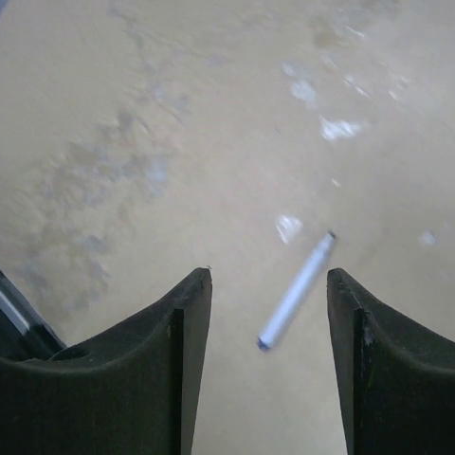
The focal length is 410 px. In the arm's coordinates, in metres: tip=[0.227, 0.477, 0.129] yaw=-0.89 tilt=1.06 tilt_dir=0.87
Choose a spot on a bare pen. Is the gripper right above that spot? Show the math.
Bare pen: pixel (298, 289)
Going straight down, the gripper lands at: (329, 282)
Error right in the picture ≈ -0.019 m
Error up in the picture ≈ -0.005 m
Picture right, in the arm's axes = (cos(yaw), sin(yaw)) = (cos(-0.89), sin(-0.89)) = (0.629, -0.777)
Picture up, in the arm's axes = (-sin(yaw), cos(yaw)) = (0.777, 0.629)
Move = error right × picture right + error up × picture up = -0.019 × (0.629, -0.777) + (-0.005) × (0.777, 0.629) = (-0.016, 0.012) m
Goal = tip + move = (0.227, 0.477) + (-0.016, 0.012) = (0.211, 0.489) m
Distance to move = √((-0.016)² + 0.012²) = 0.02000 m
Lined up (within 0.02 m)? 0.02000 ≥ 0.02, so no
